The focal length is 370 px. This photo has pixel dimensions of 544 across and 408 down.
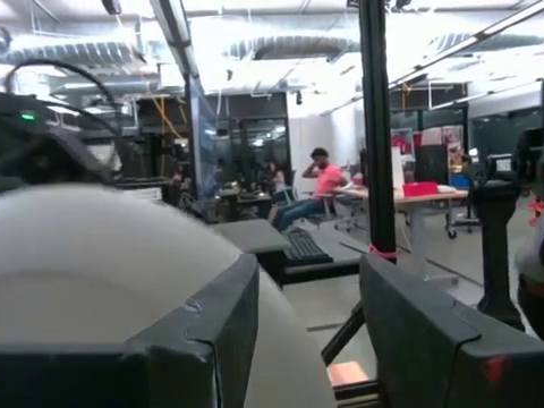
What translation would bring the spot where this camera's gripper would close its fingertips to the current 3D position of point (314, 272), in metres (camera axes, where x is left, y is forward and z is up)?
(-0.134, 1.147, -0.215)

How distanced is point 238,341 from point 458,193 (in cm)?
367.9

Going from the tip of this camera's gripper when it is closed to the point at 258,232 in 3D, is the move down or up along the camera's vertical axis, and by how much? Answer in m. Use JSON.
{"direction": "down", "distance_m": 0.097}

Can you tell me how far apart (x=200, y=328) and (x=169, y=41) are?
11.840 feet

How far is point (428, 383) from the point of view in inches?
2.70

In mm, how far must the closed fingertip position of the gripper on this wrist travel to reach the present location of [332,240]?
1457

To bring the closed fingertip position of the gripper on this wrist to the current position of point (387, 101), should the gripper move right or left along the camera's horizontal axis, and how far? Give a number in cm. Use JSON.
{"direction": "right", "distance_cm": 18.8}

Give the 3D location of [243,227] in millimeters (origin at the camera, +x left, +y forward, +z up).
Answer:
(125, 1612, -102)

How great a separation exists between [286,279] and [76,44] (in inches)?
180.99

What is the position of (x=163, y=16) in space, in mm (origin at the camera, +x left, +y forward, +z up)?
(797, 2733, 1385)

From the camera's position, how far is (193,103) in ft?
3.64

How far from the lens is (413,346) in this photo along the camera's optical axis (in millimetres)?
74

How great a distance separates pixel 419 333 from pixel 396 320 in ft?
0.03

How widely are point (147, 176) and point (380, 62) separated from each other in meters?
0.86

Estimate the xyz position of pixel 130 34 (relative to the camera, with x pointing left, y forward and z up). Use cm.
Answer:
(171.7, 452.1, 206.6)

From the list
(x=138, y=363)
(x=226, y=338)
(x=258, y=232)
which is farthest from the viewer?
(x=258, y=232)

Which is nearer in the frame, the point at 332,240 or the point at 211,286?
the point at 211,286

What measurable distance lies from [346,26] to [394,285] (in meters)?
5.31

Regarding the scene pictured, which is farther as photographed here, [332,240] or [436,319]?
[332,240]

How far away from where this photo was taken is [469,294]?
10.680ft

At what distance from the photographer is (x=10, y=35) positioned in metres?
4.39

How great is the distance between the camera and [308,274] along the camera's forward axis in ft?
4.12

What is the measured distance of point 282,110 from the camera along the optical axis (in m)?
5.63

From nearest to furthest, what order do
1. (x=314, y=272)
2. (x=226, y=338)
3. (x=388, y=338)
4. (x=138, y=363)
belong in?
(x=138, y=363), (x=226, y=338), (x=388, y=338), (x=314, y=272)

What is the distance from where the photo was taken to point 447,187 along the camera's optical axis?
135.48 inches

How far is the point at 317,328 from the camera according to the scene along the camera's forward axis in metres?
2.86

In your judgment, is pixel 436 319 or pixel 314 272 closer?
pixel 436 319
